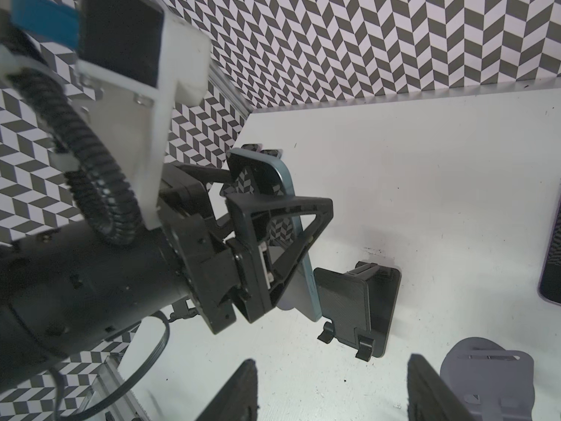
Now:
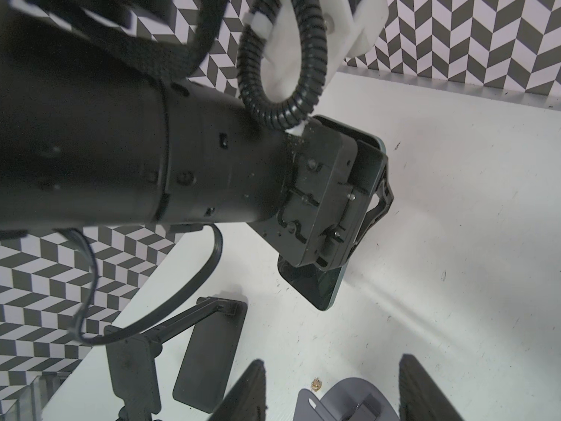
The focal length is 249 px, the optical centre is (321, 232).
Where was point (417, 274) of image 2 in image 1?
hidden
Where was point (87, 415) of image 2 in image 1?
[148, 351]
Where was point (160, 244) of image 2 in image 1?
hidden
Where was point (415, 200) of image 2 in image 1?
[304, 168]
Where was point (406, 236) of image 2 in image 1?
[301, 186]
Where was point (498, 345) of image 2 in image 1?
[340, 216]
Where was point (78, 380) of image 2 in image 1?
[137, 339]
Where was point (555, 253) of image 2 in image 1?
[360, 168]
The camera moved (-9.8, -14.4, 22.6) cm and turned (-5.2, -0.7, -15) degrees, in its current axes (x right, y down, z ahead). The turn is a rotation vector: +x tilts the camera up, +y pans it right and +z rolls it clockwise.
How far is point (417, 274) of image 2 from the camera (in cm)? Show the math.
In image 1: hidden, so can't triangulate
Depth by eye ≈ 25.6 cm
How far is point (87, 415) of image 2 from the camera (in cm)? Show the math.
In image 1: (148, 351)
Lens distortion: small, but non-square pixels can throw off triangulation
Depth by eye ≈ 33.6 cm
